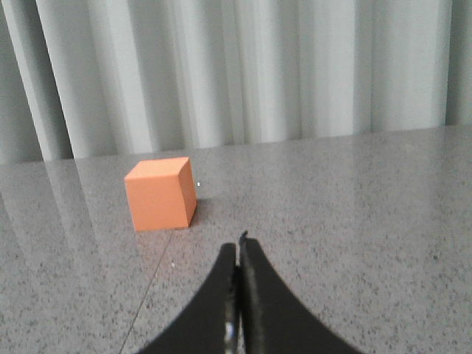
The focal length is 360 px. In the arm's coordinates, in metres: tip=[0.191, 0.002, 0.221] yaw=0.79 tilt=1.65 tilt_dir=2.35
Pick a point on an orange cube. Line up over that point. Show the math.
Orange cube: at (160, 193)
Where the gripper would land: below the picture
Gap right in the picture ≈ -0.090 m
Gap up in the picture ≈ 0.260 m
Picture right, in the arm's axes = (cos(yaw), sin(yaw)) = (cos(0.79), sin(0.79)) = (0.704, 0.710)
Picture up, in the arm's axes = (-sin(yaw), cos(yaw)) = (-0.710, 0.704)
Move = gap right × picture right + gap up × picture up = -0.090 × (0.704, 0.710) + 0.260 × (-0.710, 0.704) = (-0.248, 0.119) m
Target = tip + move = (0.191, 0.002) + (-0.248, 0.119) = (-0.057, 0.121) m
Length of the move = √((-0.248)² + 0.119²) = 0.275 m
Lined up before the move (within 0.02 m)? 0.275 ≥ 0.02, so no
